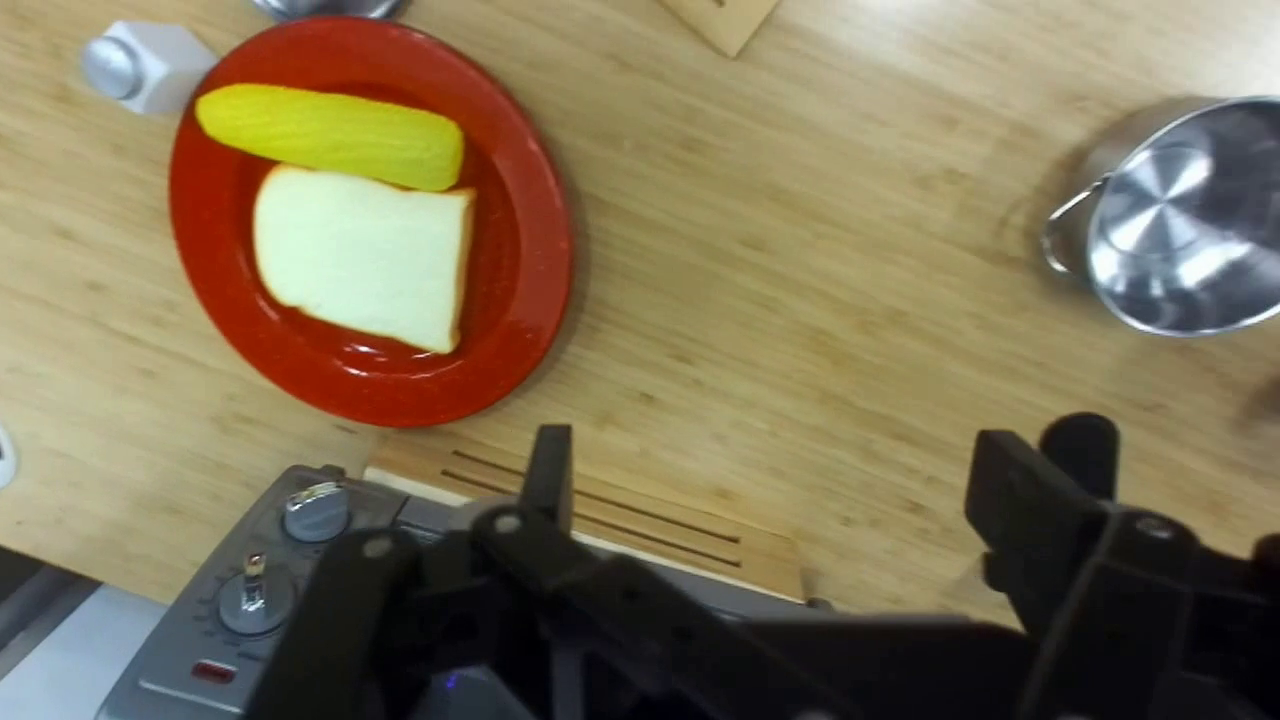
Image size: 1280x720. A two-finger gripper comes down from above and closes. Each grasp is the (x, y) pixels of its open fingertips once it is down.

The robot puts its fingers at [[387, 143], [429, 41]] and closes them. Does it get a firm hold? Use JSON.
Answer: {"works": false, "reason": "finger_hits_object"}

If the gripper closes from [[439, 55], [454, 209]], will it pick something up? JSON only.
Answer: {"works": false, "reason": "slips"}

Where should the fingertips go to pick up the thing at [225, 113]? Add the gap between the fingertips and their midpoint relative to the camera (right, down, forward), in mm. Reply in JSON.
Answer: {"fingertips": [[326, 70], [329, 190]], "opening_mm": 67, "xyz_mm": [-180, -134, 424]}

